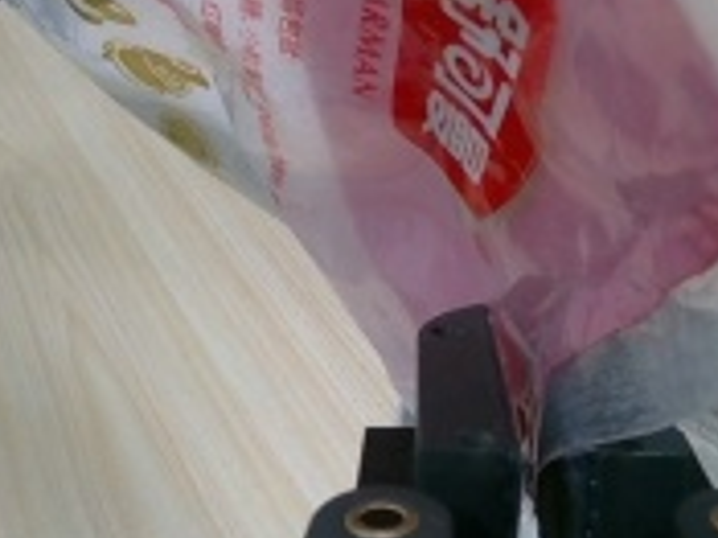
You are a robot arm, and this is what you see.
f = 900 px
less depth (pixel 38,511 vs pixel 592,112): pixel 592,112
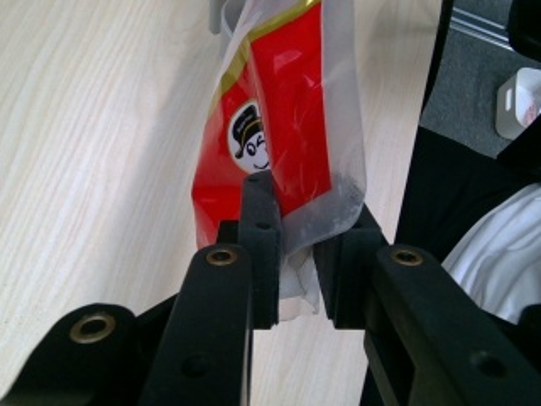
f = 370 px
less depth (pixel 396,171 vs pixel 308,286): pixel 308,286
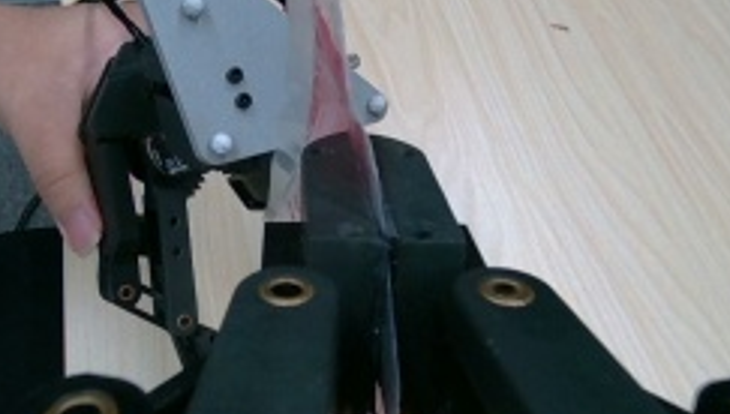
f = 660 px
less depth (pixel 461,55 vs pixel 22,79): pixel 22,79
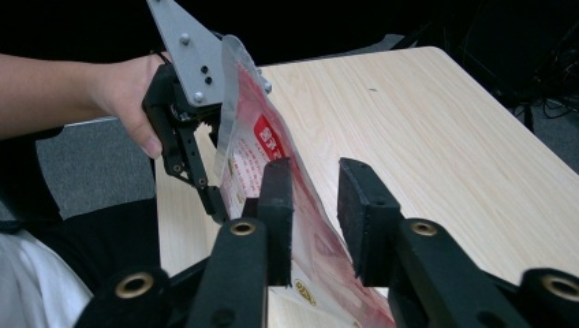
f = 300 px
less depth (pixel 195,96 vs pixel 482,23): pixel 195,96
